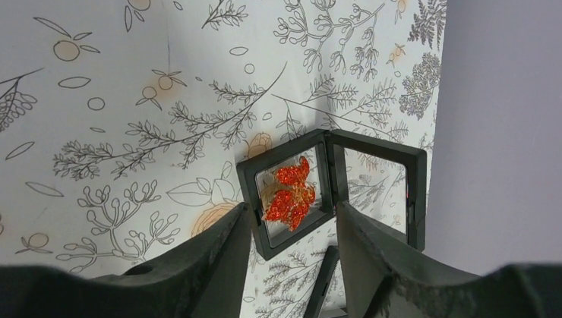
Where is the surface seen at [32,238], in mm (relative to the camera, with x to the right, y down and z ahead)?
(-105, 34, 142)

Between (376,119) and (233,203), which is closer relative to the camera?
(233,203)

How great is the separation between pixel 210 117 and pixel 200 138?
0.042 ft

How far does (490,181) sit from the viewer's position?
0.319 meters

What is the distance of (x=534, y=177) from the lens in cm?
28.8

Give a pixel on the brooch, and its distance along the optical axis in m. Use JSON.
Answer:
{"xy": [292, 194], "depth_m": 0.204}

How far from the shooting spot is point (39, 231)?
0.143 meters

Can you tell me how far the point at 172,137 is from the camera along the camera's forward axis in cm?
16.8

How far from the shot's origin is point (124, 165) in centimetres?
15.7

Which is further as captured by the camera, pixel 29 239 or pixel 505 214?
pixel 505 214

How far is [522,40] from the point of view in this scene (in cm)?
26.7

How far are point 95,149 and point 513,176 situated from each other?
0.342m

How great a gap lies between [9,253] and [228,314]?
4.19 inches

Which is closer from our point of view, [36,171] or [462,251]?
[36,171]

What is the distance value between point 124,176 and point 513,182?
13.05 inches

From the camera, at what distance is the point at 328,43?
0.215 metres

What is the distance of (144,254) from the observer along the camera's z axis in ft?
0.570

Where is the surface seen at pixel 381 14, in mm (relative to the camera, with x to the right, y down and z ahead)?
(74, -106, 239)

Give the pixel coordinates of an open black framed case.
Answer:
(253, 201)
